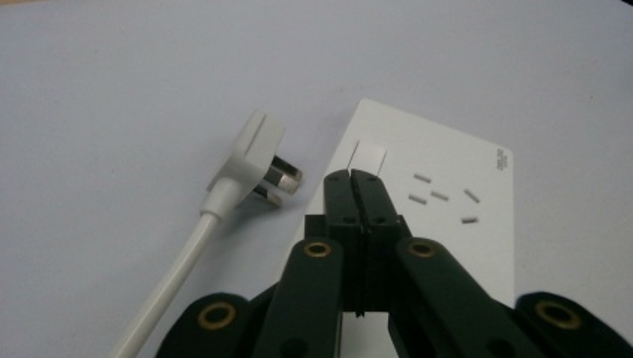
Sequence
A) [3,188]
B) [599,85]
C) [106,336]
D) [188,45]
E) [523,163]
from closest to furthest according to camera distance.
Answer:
[106,336]
[3,188]
[523,163]
[188,45]
[599,85]

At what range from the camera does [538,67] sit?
0.882 ft

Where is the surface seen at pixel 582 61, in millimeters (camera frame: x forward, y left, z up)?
(285, -236, 104)

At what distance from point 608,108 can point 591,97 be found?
1.3cm

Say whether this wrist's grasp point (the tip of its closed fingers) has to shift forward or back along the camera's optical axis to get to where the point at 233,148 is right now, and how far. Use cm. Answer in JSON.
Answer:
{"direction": "forward", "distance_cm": 1.8}

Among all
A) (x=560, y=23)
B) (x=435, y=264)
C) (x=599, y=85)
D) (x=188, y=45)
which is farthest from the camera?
(x=560, y=23)

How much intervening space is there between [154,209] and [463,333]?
139 mm

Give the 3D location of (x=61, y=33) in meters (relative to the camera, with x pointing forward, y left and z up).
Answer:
(0.214, 0.169, 0.097)

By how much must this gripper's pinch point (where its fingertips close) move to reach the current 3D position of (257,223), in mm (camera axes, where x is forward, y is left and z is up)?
(37, 37, -13)

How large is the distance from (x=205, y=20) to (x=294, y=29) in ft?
0.224

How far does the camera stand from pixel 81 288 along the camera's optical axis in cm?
12.4

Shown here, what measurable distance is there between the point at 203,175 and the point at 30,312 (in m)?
0.083

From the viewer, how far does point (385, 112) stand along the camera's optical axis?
0.561ft

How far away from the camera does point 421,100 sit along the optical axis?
0.221 metres

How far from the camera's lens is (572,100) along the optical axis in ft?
0.806

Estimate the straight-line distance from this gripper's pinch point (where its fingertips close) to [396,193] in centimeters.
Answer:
3.6

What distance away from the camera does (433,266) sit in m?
0.067

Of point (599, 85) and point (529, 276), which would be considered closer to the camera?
point (529, 276)

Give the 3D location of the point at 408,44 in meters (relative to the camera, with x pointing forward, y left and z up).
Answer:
(0.263, -0.074, 0.110)

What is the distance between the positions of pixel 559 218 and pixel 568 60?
187 millimetres

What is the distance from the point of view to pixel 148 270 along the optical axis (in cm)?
13.2

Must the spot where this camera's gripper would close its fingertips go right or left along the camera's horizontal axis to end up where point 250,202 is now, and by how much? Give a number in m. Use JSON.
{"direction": "left", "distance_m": 0.042}

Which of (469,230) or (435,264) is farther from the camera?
(469,230)

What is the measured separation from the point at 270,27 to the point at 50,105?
15.5cm

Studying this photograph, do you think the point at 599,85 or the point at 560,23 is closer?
the point at 599,85

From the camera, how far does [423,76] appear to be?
238mm

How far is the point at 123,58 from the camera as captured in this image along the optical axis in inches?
8.14
